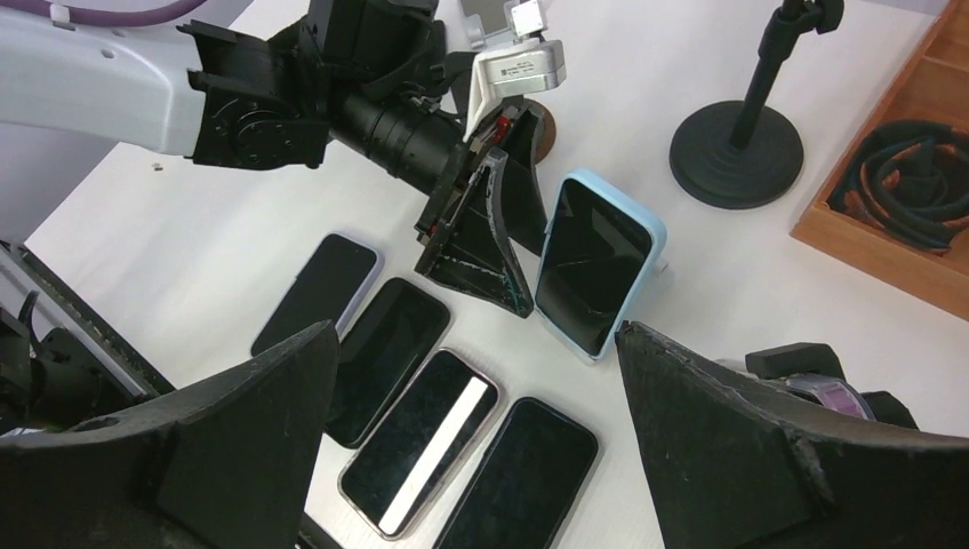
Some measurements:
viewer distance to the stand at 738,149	44.1 cm
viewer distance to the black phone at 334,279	48.4 cm
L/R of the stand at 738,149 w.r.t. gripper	Right
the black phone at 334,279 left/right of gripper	Left
